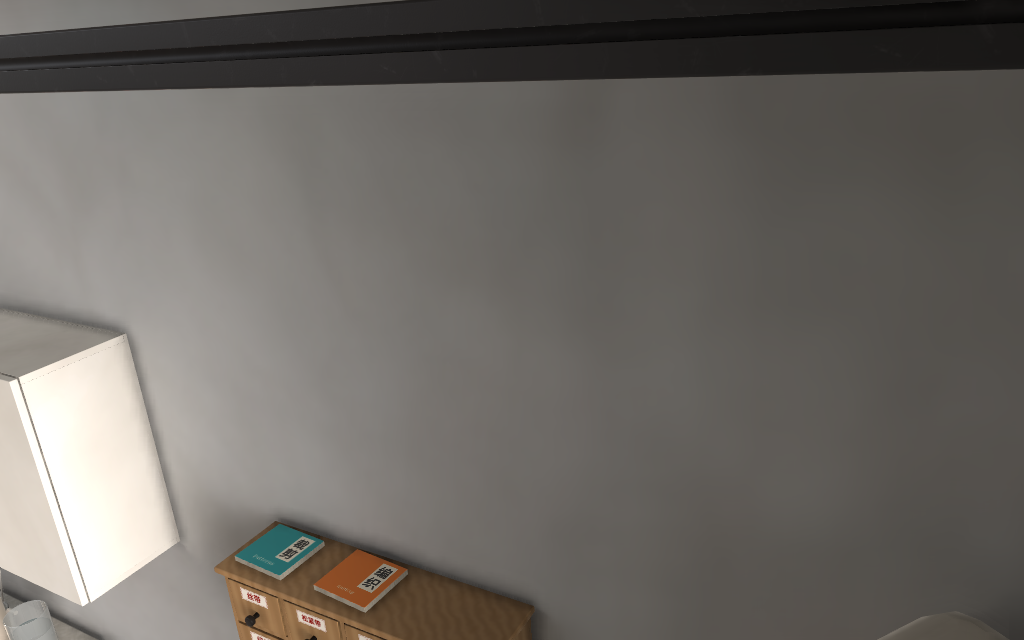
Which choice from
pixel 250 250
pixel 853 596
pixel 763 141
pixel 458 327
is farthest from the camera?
pixel 250 250

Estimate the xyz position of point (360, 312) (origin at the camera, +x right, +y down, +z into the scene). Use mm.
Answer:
(-263, -13, 1379)

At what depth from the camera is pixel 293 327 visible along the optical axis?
1.48 metres

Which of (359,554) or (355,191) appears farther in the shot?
(359,554)

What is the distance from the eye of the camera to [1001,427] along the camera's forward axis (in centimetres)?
93.3

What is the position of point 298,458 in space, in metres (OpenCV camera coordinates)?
(-0.432, 0.280, 1.607)

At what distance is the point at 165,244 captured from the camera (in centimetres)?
157.6

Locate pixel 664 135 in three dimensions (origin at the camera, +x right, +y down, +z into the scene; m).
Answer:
(0.193, -0.234, 1.008)

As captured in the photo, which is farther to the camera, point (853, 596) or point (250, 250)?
point (250, 250)

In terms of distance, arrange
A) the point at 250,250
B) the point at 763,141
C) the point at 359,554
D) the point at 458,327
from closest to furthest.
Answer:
the point at 763,141
the point at 458,327
the point at 250,250
the point at 359,554

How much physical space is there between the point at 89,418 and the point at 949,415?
63.48 inches

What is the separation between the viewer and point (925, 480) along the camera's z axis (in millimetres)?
999

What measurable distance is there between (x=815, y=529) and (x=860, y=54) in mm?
930

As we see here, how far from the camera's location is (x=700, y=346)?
1.09 meters

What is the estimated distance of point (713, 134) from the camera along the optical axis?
97.8 centimetres

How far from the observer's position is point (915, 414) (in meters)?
0.98

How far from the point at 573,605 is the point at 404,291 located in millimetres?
614

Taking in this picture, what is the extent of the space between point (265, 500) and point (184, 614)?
2.007ft

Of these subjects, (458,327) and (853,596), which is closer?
(853,596)

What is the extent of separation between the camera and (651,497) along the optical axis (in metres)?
1.21

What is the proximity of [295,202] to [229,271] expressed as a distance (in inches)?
9.72

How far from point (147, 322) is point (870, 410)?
1418 mm

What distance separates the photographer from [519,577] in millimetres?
1415
